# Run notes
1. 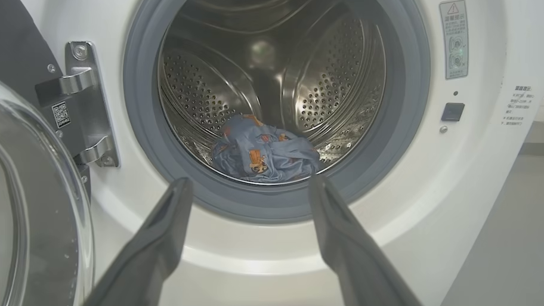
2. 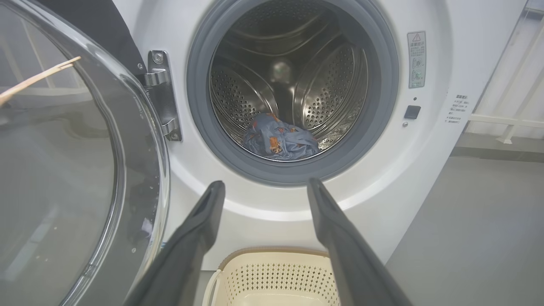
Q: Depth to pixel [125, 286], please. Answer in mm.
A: 252
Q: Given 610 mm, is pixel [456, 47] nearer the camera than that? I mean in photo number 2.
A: yep
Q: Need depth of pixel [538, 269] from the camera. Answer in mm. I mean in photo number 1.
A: 704
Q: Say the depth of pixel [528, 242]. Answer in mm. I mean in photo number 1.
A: 788
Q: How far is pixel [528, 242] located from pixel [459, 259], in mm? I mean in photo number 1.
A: 560
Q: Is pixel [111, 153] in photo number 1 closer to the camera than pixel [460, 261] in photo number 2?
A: yep
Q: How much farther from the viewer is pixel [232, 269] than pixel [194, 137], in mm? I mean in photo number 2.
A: 89
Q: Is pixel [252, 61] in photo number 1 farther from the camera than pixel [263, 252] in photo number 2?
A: yep
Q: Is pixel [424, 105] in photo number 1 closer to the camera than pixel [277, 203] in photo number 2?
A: yep
